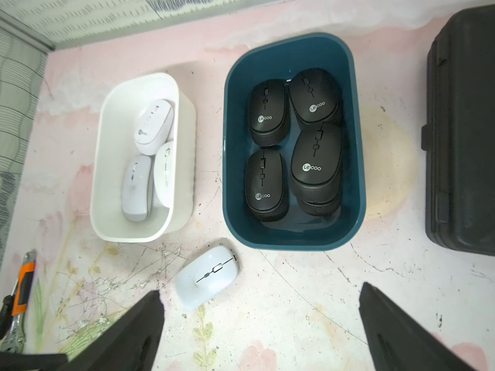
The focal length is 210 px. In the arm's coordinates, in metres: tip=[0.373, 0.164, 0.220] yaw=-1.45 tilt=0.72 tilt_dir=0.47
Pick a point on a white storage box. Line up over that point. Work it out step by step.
White storage box: at (138, 91)
Spot straight below the gripper: (304, 252)
Gap right in the image ~ -0.269 m
Gap up in the image ~ 0.246 m
Image right, in the arm's axes = (cos(yaw), sin(yaw)) = (cos(-1.45), sin(-1.45)) = (0.121, -0.993)
Image up, in the arm's axes = (-sin(yaw), cos(yaw)) = (0.993, 0.121)
Move = gap right * image right + gap up * image up = -0.269 * (0.121, -0.993) + 0.246 * (0.993, 0.121) = (0.212, 0.297) m
Target = tip + move = (0.373, 0.164) + (0.212, 0.297) = (0.585, 0.461) m
Length of the move = sqrt(0.212**2 + 0.297**2) = 0.365 m
Lined up to begin with (within 0.02 m)? 0.365 >= 0.02, so no
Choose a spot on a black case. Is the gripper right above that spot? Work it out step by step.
Black case: at (490, 132)
Spot straight below the gripper: (304, 252)
Gap right in the image ~ 0.179 m
Gap up in the image ~ 0.111 m
Image right, in the arm's axes = (cos(yaw), sin(yaw)) = (cos(-1.45), sin(-1.45)) = (0.121, -0.993)
Image up, in the arm's axes = (-sin(yaw), cos(yaw)) = (0.993, 0.121)
Move = gap right * image right + gap up * image up = 0.179 * (0.121, -0.993) + 0.111 * (0.993, 0.121) = (0.132, -0.164) m
Target = tip + move = (0.373, 0.164) + (0.132, -0.164) = (0.505, 0.000) m
Length of the move = sqrt(0.132**2 + (-0.164)**2) = 0.211 m
Lined up (within 0.02 m)? 0.211 >= 0.02, so no
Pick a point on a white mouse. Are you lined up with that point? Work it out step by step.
White mouse: at (208, 275)
Spot straight below the gripper: (304, 252)
Gap right in the image ~ -0.134 m
Gap up in the image ~ -0.031 m
Image right, in the arm's axes = (cos(yaw), sin(yaw)) = (cos(-1.45), sin(-1.45)) = (0.121, -0.993)
Image up, in the arm's axes = (-sin(yaw), cos(yaw)) = (0.993, 0.121)
Move = gap right * image right + gap up * image up = -0.134 * (0.121, -0.993) + (-0.031) * (0.993, 0.121) = (-0.047, 0.129) m
Target = tip + move = (0.373, 0.164) + (-0.047, 0.129) = (0.326, 0.293) m
Length of the move = sqrt((-0.047)**2 + 0.129**2) = 0.137 m
Lined up (within 0.02 m)? 0.137 >= 0.02, so no
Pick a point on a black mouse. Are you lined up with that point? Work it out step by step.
Black mouse: at (266, 184)
Spot straight below the gripper: (304, 252)
Gap right in the image ~ -0.044 m
Gap up in the image ~ 0.084 m
Image right, in the arm's axes = (cos(yaw), sin(yaw)) = (cos(-1.45), sin(-1.45)) = (0.121, -0.993)
Image up, in the arm's axes = (-sin(yaw), cos(yaw)) = (0.993, 0.121)
Move = gap right * image right + gap up * image up = -0.044 * (0.121, -0.993) + 0.084 * (0.993, 0.121) = (0.078, 0.054) m
Target = tip + move = (0.373, 0.164) + (0.078, 0.054) = (0.451, 0.218) m
Length of the move = sqrt(0.078**2 + 0.054**2) = 0.095 m
Lined up (within 0.02 m)? 0.095 >= 0.02, so no
